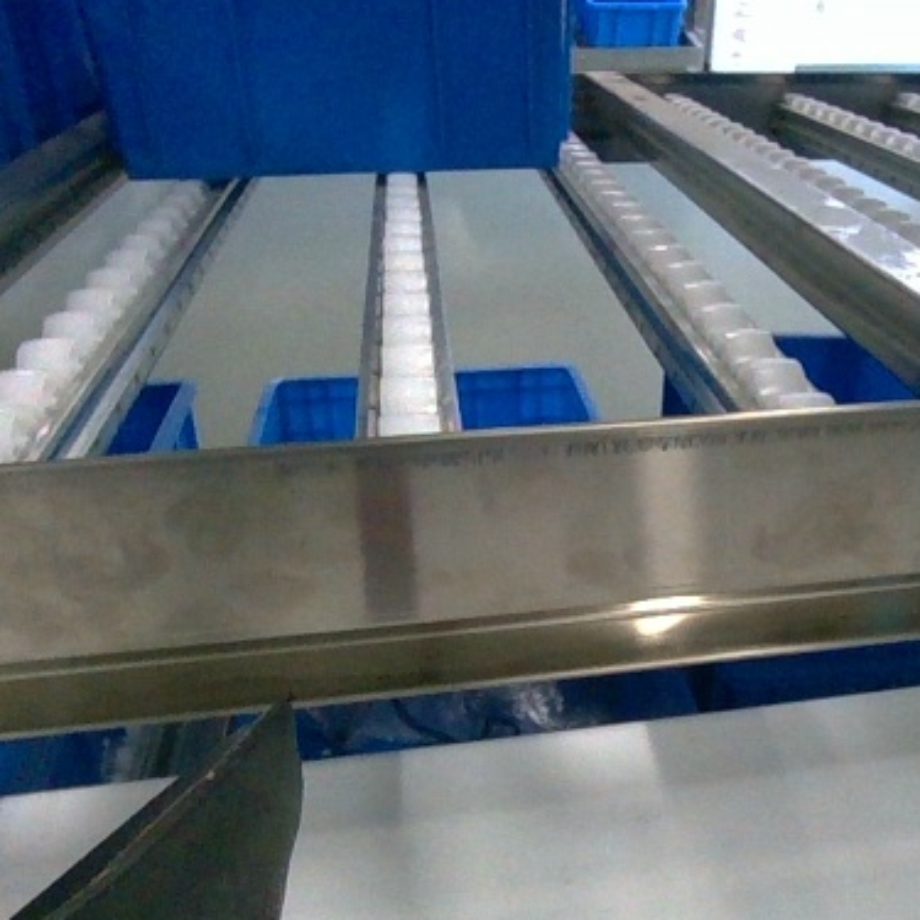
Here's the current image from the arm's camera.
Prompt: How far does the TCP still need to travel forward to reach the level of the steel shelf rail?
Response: about 0.190 m

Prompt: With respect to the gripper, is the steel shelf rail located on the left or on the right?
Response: left

